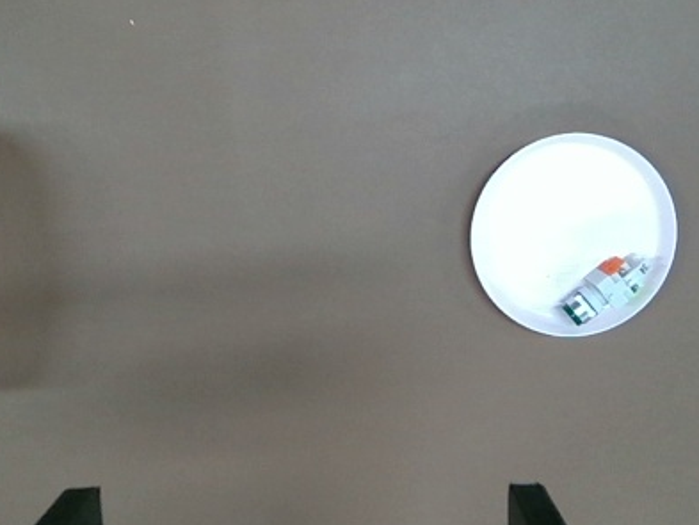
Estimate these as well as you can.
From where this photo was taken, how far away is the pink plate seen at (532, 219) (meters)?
I'd say 0.628m.
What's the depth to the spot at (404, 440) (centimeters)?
The camera is 67.2cm from the spot at (404, 440).
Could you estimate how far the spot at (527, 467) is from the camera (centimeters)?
That's 67.3cm.
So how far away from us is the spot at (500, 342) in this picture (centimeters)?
Somewhere near 65.3cm.
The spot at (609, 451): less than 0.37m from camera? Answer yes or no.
No.
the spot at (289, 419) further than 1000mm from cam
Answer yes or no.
No.
